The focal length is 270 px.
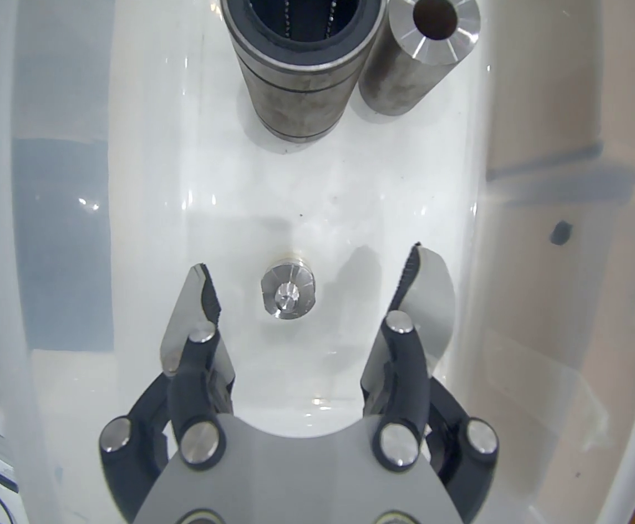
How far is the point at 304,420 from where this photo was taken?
0.17 m

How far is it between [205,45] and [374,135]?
0.340ft

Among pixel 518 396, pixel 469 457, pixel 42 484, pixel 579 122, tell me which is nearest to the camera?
pixel 469 457

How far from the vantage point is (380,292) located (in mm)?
163

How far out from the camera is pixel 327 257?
158mm

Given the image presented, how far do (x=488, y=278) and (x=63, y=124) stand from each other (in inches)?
10.14

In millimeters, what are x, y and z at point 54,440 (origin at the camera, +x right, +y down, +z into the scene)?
(-185, 126, 167)

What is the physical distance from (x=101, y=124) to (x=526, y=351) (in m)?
0.25

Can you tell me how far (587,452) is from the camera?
91 mm

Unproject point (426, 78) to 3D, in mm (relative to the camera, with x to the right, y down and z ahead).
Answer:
(45, -77, 108)

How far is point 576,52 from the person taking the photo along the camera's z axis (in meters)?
0.10

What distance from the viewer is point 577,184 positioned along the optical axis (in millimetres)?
101

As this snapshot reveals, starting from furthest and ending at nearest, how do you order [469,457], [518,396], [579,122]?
[518,396]
[579,122]
[469,457]

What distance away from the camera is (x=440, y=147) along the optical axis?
153 millimetres

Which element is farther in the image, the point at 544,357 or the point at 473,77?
the point at 473,77

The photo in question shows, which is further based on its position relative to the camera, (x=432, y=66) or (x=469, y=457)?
(x=432, y=66)

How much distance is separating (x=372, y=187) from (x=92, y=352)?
198 millimetres

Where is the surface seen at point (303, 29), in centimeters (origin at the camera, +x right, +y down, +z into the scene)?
(-0.6, -9.8, 10.7)

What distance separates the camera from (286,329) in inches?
6.37

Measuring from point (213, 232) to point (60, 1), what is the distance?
15.8 cm

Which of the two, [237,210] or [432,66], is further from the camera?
[237,210]

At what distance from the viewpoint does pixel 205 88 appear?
0.455 feet

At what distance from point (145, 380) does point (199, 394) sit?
12.7 cm
